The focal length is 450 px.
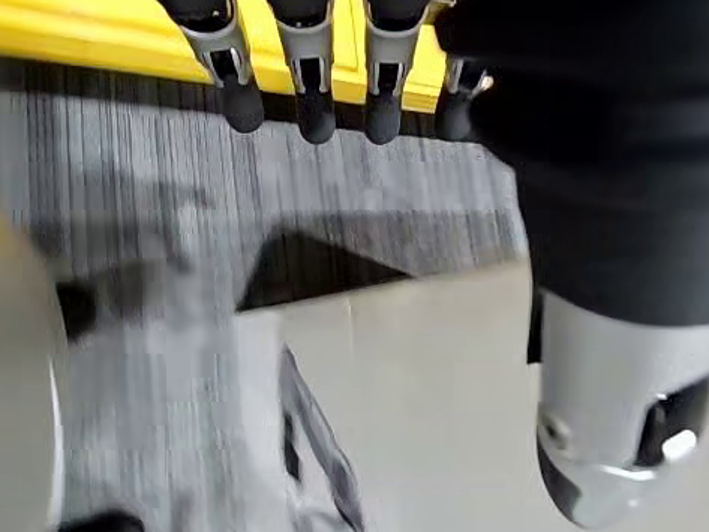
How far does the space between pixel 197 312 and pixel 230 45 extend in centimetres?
46.8

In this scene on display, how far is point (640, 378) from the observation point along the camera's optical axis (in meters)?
0.06

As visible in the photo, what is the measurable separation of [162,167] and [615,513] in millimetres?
586

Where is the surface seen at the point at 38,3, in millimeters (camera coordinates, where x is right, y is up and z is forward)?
(-240, 200, 342)

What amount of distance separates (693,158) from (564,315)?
27mm

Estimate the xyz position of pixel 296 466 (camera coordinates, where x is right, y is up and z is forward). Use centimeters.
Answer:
(-4.8, -16.5, 38.2)

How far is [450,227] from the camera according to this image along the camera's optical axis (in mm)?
745

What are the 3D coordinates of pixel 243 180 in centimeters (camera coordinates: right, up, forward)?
(-14.9, 11.6, 60.6)

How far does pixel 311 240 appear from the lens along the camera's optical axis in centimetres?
63.4

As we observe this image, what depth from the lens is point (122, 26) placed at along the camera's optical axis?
1.210ft

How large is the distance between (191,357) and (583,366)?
0.54m

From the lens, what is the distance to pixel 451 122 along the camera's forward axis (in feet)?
0.50

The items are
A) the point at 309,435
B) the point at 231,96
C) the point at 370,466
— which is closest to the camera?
the point at 231,96

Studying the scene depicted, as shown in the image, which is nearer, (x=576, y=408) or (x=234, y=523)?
(x=576, y=408)

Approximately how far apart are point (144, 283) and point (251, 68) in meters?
0.45

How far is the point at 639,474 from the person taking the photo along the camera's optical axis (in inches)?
2.75

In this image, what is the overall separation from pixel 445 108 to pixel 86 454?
0.53 m

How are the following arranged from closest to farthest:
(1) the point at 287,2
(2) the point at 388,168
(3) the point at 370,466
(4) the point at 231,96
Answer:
(1) the point at 287,2
(4) the point at 231,96
(3) the point at 370,466
(2) the point at 388,168

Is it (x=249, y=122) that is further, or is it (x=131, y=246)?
(x=131, y=246)

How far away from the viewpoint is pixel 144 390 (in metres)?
0.52

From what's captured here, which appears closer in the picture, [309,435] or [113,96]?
[309,435]

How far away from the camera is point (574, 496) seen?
8.0 centimetres

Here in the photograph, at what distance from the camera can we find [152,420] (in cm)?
52.3
